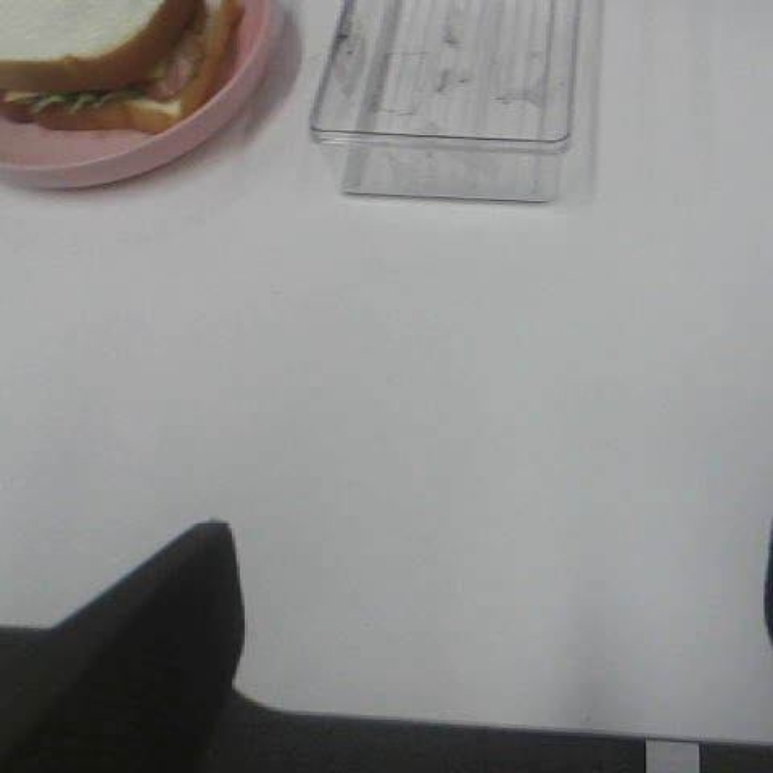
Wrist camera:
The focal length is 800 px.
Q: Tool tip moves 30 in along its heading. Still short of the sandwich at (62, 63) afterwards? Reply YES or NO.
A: NO
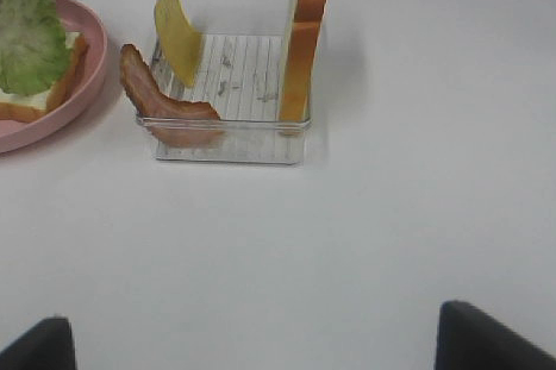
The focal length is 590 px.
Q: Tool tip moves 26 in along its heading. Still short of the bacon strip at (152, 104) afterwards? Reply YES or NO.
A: NO
